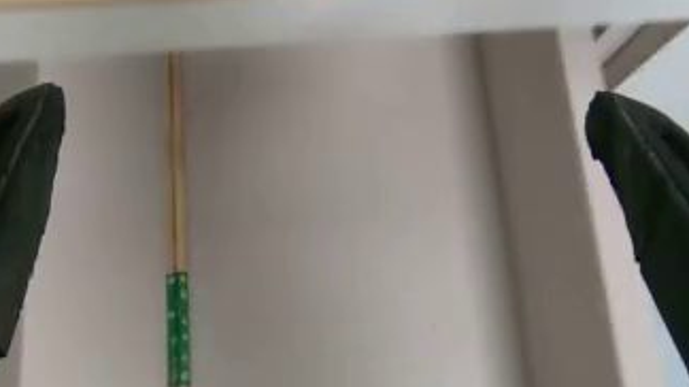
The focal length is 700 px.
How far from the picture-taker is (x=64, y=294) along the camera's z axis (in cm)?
46.8

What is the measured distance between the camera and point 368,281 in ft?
1.576

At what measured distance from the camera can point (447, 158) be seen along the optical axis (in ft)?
1.572

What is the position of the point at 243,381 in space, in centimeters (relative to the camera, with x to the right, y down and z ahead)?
(-6.8, 12.5, 47.2)

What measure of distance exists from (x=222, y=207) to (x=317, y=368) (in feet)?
0.413

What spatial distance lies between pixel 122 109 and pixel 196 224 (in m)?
0.097

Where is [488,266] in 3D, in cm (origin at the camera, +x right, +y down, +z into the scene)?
(9.4, 4.8, 47.9)

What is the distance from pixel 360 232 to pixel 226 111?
12.6cm

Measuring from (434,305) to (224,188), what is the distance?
163 millimetres

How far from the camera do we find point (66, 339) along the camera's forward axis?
1.528 ft

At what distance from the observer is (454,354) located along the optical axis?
473 mm

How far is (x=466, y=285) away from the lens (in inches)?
18.82

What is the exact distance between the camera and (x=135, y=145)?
48.1cm

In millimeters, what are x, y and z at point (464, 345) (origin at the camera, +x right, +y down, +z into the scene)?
(77, 98, 474)

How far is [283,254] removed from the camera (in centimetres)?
48.2

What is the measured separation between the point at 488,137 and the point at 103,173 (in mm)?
267

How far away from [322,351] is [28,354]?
7.71 inches

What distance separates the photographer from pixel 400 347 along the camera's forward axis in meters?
0.475
